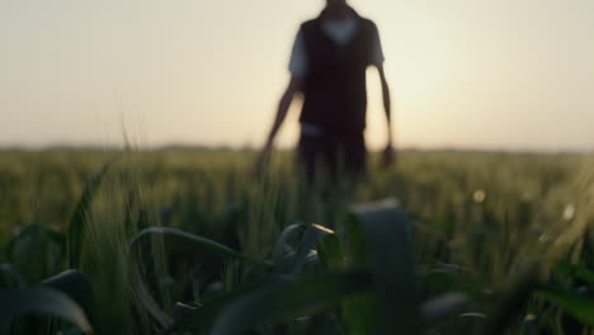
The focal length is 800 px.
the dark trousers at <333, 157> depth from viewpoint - 414.6cm.
